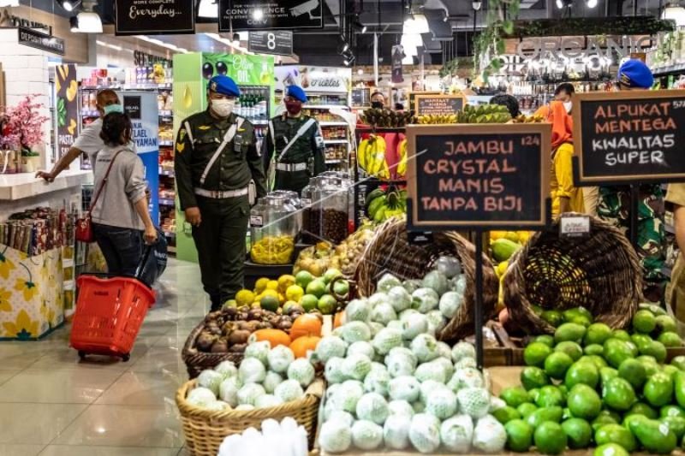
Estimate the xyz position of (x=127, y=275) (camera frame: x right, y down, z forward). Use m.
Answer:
(-1.50, 0.33, 6.11)

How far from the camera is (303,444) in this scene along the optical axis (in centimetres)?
237

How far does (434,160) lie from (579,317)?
0.77m

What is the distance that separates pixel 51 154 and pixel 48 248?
7.80m

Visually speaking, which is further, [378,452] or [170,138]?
[170,138]

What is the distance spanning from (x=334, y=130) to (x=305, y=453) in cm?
1300

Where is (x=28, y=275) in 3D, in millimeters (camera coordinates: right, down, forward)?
(-2323, 349, 6496)

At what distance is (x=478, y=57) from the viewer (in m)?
13.5

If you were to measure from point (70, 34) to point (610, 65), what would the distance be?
8.77m

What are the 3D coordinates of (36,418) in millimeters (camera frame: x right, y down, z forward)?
(-1733, 1081, 4969)

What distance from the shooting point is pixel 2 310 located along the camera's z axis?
662 centimetres

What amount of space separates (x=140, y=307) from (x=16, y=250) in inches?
42.9

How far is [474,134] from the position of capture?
9.10 feet

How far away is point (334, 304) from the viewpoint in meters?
3.89

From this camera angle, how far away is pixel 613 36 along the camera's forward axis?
34.5 feet

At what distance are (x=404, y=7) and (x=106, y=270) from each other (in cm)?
1540

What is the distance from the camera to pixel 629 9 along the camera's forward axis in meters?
23.9

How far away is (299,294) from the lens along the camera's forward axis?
4164mm

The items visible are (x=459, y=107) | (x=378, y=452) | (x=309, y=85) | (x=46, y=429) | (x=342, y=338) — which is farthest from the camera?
(x=309, y=85)

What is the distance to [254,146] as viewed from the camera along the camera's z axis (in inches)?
266

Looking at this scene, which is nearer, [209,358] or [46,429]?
[209,358]

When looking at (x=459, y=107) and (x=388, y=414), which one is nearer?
(x=388, y=414)

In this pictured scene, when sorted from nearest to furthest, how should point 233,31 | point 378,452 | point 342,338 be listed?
1. point 378,452
2. point 342,338
3. point 233,31
